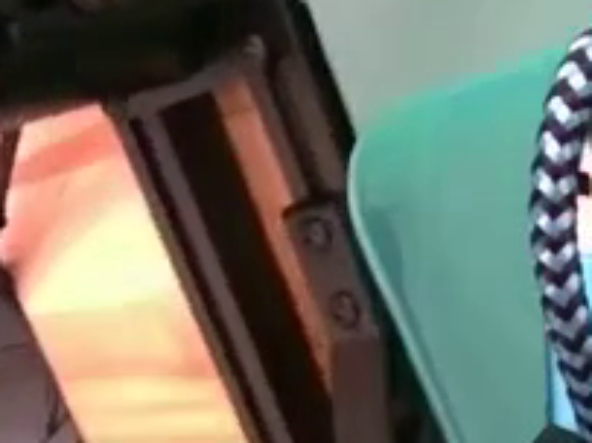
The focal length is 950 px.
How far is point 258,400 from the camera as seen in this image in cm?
28.9

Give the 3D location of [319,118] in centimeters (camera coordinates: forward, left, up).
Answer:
(24.2, -0.7, 2.5)

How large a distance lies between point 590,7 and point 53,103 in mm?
114

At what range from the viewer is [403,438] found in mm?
229

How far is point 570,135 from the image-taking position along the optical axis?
8.1 centimetres

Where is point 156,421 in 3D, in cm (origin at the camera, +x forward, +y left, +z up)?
(35.0, 4.7, -7.0)

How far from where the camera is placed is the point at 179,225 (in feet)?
0.94

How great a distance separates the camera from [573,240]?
8.2 centimetres

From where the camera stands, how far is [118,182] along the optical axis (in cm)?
32.0

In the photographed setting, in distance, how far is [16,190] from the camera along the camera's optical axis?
358mm

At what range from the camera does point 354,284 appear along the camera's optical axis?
0.23 meters

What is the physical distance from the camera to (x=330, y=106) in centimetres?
24.6

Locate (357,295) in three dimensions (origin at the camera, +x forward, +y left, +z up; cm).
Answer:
(23.2, -1.5, -1.8)
